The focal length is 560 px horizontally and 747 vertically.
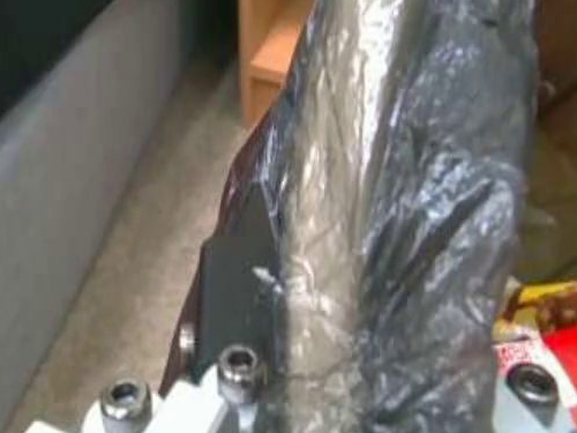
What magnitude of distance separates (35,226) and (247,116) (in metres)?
0.32

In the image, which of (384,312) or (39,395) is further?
(39,395)

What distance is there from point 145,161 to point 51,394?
24.6 cm

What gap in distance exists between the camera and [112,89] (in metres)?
0.52

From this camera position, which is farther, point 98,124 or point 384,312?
point 98,124

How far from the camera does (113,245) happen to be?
572mm

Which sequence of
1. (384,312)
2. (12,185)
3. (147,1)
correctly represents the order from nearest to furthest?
1. (384,312)
2. (12,185)
3. (147,1)

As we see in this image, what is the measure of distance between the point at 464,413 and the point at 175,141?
24.07 inches

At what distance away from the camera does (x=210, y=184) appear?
0.64 metres

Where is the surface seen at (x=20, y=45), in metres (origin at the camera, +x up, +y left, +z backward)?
(0.088, 0.183, -0.361)

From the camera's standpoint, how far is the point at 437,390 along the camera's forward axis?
95 millimetres

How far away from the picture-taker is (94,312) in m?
0.52

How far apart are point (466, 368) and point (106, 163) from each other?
1.623ft

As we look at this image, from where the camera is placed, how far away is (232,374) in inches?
3.93

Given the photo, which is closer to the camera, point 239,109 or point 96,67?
point 96,67

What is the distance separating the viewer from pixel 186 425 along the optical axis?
88 mm

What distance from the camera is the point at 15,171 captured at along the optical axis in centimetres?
38.4

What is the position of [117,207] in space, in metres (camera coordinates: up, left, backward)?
(0.007, 0.185, -0.584)

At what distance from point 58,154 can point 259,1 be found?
11.42 inches

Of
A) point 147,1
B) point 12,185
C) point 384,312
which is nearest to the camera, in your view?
point 384,312

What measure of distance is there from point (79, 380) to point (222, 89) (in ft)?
1.18

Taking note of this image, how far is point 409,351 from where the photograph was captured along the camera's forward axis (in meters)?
0.10

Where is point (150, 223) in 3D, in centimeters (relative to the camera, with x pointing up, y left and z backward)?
(-0.6, 15.1, -59.6)
